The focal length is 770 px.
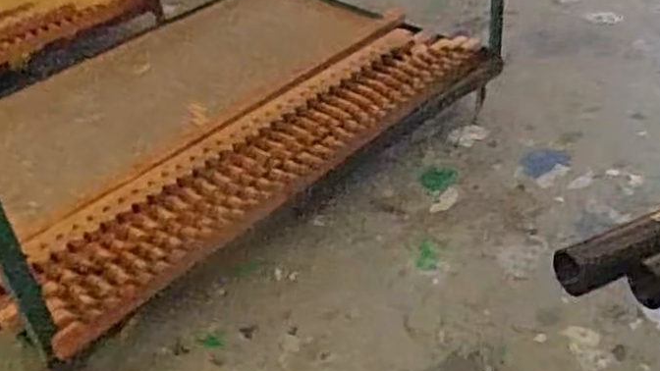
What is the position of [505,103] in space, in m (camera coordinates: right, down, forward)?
(0.345, -0.161, 1.499)

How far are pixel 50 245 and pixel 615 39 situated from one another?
47.17 inches

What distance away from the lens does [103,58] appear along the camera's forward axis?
150.0 centimetres

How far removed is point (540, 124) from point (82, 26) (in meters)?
0.956

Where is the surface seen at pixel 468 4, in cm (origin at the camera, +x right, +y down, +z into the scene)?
(31.9, -41.5, 176.0)

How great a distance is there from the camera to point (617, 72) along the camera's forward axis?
4.904 feet

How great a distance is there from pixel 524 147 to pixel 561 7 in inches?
21.37

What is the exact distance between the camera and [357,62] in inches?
54.69

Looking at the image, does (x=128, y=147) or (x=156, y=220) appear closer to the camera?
(x=156, y=220)

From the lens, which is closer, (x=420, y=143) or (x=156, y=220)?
(x=156, y=220)

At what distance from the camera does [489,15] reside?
175.1 centimetres

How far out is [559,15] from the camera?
1.727 meters

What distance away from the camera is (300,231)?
1246mm

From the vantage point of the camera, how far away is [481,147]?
137.2 centimetres

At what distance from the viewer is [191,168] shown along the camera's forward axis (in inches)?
46.70

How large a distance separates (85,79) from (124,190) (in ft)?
1.377

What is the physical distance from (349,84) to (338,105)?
69 mm

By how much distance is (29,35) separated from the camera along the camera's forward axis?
1.613 m

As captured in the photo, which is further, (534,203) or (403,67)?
(403,67)

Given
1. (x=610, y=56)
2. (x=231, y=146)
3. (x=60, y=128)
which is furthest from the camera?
(x=610, y=56)

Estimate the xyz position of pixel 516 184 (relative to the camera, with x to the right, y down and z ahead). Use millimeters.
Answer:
(313, -3, 1277)

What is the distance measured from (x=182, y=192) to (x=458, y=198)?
1.461 feet

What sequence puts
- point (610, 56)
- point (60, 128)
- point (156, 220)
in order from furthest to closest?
point (610, 56) → point (60, 128) → point (156, 220)
